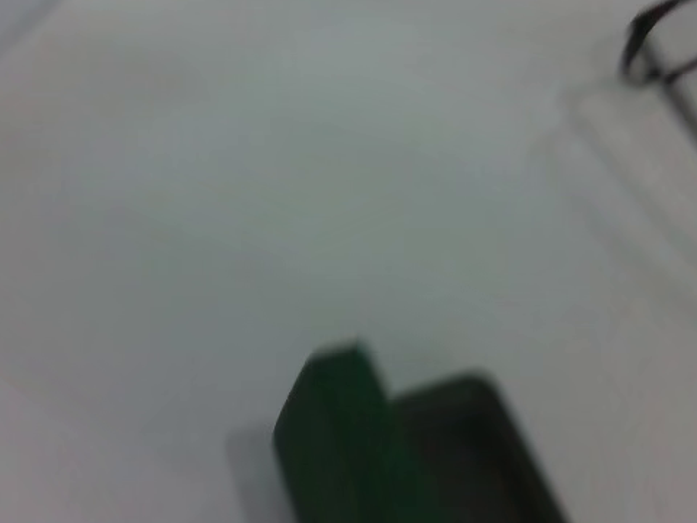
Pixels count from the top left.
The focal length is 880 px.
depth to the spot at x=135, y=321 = 332 millimetres.
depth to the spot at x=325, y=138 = 379 millimetres.
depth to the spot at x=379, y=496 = 227 millimetres.
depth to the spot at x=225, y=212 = 358 millimetres.
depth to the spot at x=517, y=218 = 359 millimetres.
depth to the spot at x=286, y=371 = 323 millimetres.
